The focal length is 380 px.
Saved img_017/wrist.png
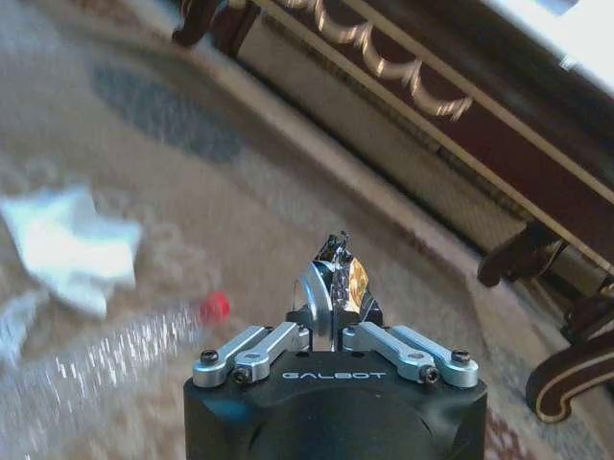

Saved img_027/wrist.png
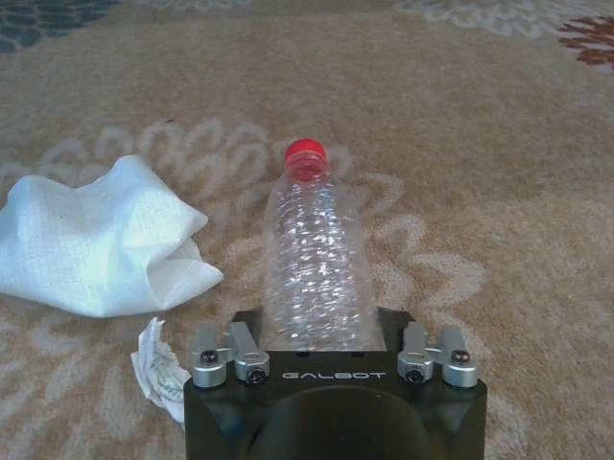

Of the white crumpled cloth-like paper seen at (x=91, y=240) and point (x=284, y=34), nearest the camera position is the white crumpled cloth-like paper seen at (x=91, y=240).
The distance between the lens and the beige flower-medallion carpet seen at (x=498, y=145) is 357 mm.
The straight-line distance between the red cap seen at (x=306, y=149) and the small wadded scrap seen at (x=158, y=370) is 176 mm.
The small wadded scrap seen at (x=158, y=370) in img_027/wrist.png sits 204 mm from the camera.
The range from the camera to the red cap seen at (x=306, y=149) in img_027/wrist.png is 280 mm.
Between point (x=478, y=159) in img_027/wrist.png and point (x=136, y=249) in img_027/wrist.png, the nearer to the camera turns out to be point (x=136, y=249) in img_027/wrist.png.
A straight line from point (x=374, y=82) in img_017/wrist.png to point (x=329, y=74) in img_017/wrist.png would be 1153 mm long.
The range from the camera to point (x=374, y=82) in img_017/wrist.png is 743 mm.
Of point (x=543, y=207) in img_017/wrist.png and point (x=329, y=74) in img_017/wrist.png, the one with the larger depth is point (x=329, y=74) in img_017/wrist.png.
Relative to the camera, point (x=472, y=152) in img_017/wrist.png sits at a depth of 737 mm.
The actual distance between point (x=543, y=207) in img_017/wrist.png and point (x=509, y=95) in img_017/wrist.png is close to 229 mm.
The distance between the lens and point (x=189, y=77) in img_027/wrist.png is 433 mm.
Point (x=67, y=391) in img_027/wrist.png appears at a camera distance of 208 mm.
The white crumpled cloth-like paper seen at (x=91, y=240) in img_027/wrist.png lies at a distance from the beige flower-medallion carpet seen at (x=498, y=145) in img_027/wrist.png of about 358 mm.
